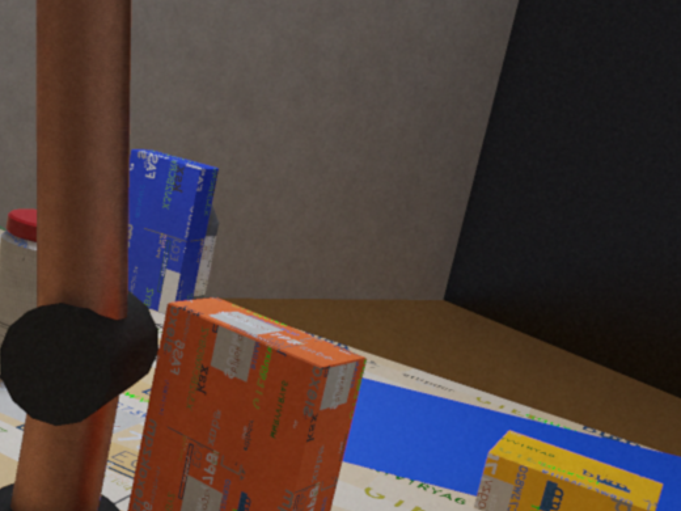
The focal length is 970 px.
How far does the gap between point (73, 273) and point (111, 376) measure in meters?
0.06

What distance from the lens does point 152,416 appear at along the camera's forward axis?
48.5 centimetres

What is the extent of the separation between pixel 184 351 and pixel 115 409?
0.224 feet

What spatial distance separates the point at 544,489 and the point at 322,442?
0.34 m

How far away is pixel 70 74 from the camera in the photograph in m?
0.47

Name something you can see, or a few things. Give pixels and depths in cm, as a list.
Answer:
- box (166, 226): 107.3 cm

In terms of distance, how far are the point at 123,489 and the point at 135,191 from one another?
0.51m

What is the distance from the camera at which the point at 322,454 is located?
1.481 ft

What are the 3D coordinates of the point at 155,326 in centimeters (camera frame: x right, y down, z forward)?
(-10.2, 3.9, 53.2)

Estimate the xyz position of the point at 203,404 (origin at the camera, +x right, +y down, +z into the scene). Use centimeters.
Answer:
(-6.6, 7.2, 46.7)

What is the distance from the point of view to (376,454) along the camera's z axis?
2.672 feet

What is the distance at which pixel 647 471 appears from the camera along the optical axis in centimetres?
93.4

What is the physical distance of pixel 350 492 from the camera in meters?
0.73

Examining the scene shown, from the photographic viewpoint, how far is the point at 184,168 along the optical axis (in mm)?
1059

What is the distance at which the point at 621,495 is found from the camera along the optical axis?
28.19 inches
